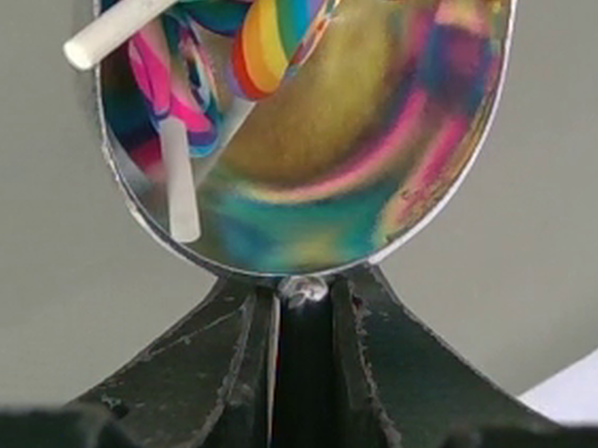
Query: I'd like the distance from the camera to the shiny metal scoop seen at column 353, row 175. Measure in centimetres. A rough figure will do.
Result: roughly 13 centimetres
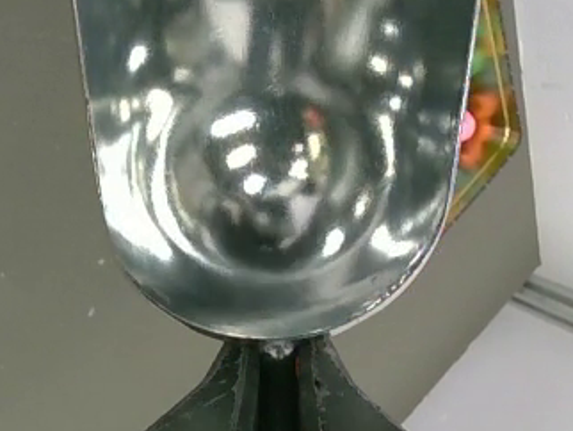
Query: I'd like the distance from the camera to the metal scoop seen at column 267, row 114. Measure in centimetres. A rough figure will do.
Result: roughly 11 centimetres
